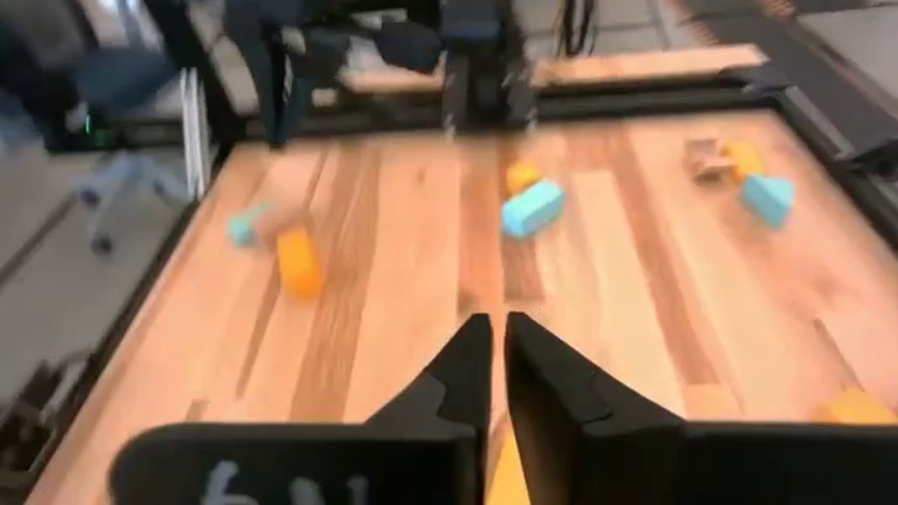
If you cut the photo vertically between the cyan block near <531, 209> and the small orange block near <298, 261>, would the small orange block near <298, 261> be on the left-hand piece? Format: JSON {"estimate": "yes"}
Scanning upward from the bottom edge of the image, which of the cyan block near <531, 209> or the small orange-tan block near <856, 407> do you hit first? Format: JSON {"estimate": "the small orange-tan block"}
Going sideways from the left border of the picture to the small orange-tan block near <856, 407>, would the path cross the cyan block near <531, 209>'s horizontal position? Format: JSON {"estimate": "yes"}
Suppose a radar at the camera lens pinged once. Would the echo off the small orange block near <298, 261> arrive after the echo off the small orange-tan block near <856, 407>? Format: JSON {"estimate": "yes"}
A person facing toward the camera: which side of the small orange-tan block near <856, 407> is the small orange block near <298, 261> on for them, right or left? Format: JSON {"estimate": "right"}
